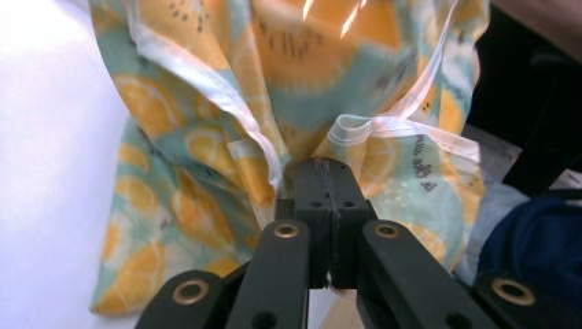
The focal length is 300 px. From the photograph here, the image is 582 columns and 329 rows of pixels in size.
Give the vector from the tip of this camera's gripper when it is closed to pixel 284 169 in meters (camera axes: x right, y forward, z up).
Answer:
(-0.012, 0.002, 0.006)

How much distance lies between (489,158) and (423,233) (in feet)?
5.498

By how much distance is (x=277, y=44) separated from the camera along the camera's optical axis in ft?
0.370

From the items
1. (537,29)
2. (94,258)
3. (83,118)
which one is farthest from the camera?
(537,29)

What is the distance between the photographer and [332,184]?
9.3 cm

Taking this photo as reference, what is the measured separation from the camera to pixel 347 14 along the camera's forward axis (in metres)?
0.112

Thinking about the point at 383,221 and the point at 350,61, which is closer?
the point at 383,221

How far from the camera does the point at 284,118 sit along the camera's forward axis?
0.115 metres

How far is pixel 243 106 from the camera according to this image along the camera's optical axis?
92 millimetres

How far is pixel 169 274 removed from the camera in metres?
0.150

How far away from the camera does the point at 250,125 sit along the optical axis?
92mm

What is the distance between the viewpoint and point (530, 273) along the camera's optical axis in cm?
31.0

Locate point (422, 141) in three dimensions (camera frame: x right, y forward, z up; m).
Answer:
(0.051, 0.115, 0.009)

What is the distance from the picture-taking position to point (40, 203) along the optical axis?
0.538 ft

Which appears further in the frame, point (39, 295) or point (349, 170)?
point (39, 295)

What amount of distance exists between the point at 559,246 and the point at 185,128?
392mm

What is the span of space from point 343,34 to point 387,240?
0.079m

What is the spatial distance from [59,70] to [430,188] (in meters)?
0.285

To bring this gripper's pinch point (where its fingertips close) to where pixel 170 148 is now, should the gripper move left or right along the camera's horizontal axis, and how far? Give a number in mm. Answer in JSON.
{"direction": "left", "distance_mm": 57}

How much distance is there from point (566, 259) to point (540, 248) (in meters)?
0.022

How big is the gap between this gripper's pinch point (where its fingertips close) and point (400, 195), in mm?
35

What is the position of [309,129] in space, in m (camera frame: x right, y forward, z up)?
(0.007, 0.115, 0.014)

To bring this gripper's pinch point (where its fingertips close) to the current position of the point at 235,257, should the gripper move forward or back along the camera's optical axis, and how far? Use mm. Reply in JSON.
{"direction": "forward", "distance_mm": 53}

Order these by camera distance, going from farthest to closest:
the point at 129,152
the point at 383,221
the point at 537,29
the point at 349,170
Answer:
the point at 537,29
the point at 129,152
the point at 349,170
the point at 383,221

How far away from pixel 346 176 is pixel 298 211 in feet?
0.084

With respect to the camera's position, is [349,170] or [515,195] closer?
[349,170]

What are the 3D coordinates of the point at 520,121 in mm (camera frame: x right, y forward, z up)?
(1038, 1333, 197)
